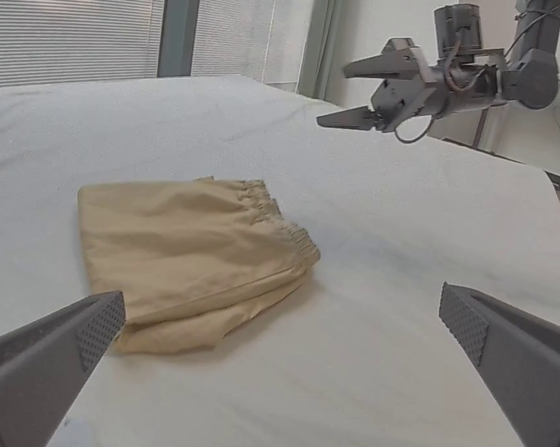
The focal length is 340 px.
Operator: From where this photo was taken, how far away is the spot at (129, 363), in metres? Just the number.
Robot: 0.273
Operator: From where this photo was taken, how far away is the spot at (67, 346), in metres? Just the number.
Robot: 0.073
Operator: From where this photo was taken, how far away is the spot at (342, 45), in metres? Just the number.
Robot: 1.925
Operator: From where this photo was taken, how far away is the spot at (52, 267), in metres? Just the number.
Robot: 0.331
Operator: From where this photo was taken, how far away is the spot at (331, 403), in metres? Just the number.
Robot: 0.282
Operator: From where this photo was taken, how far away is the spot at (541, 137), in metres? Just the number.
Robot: 2.087
